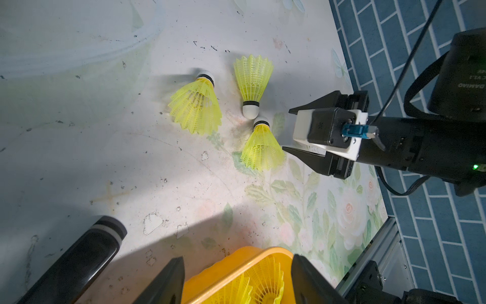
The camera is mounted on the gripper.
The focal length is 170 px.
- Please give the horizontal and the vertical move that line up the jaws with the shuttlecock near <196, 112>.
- Getting the TCP in line with the shuttlecock near <196, 112> takes 5.5 cm to the left and 4.1 cm up.
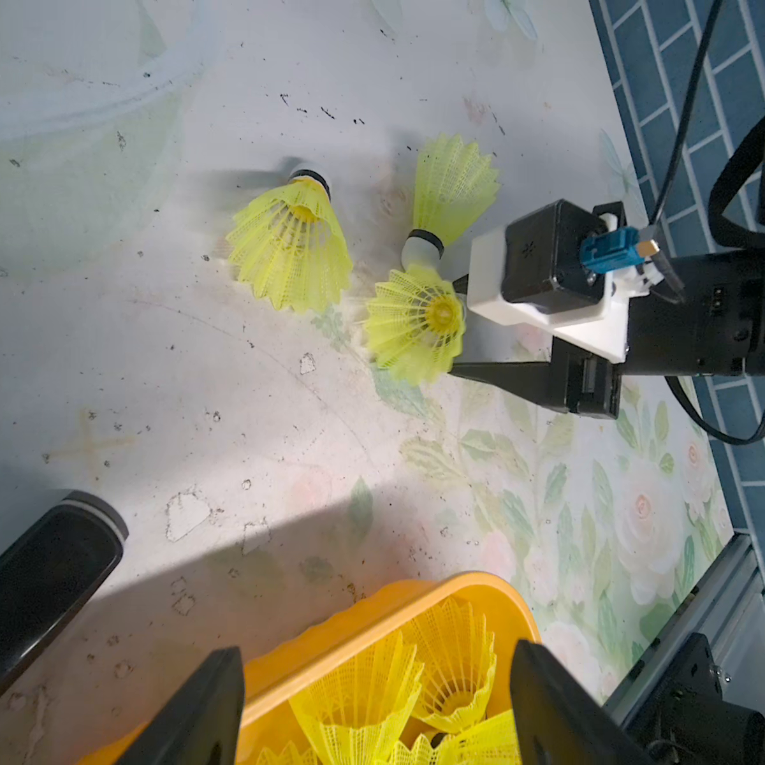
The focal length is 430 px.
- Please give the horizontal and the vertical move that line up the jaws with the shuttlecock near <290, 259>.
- Getting the TCP in line with the shuttlecock near <290, 259> takes 4.8 cm to the left and 5.0 cm up.
